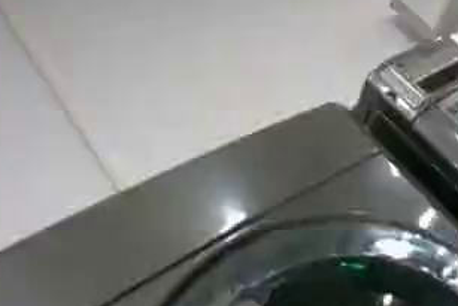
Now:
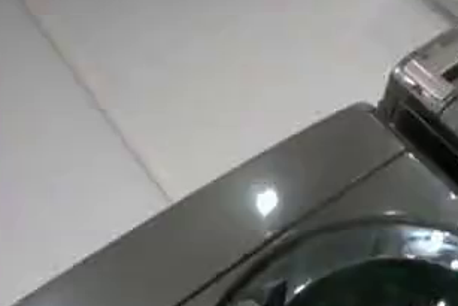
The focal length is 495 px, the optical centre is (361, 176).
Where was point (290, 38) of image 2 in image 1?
[265, 52]
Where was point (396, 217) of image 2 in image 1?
[365, 216]
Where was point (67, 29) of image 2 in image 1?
[34, 24]
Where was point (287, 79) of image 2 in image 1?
[259, 92]
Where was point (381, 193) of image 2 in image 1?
[351, 191]
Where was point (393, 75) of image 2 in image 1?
[368, 80]
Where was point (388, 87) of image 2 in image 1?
[363, 92]
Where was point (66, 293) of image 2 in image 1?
[2, 273]
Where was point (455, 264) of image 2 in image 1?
[425, 267]
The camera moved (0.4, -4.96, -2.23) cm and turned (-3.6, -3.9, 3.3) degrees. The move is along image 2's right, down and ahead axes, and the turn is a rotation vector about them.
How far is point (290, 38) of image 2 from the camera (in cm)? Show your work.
Match in image 1: (265, 52)
Lens distortion: small
With the camera's turn undone = (265, 52) rotated by (3.6, 3.9, -3.3) degrees = (290, 25)
Parallax in y = 25 - 38 = -13 px
Pixels from centre = 25 - 176 = -151 px
Depth = (focal length * move down - pixels from centre * move ahead) / parallax = (495 * (-4.96) - (-151) * (-2.23)) / (-13) = (-2455.2 - 336.73) / (-13) = -2791.93 / (-13) = 214.8 cm
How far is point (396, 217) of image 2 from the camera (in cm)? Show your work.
Match in image 1: (365, 216)
Lens distortion: small
With the camera's turn undone = (365, 216) rotated by (3.6, 3.9, -3.3) degrees = (400, 184)
Parallax in y = 184 - 217 = -33 px
Pixels from centre = 184 - 176 = 8 px
Depth = (focal length * move down - pixels from centre * move ahead) / parallax = (495 * (-4.96) - 8 * (-2.23)) / (-33) = (-2455.2 - (-17.84)) / (-33) = -2437.36 / (-33) = 73.9 cm
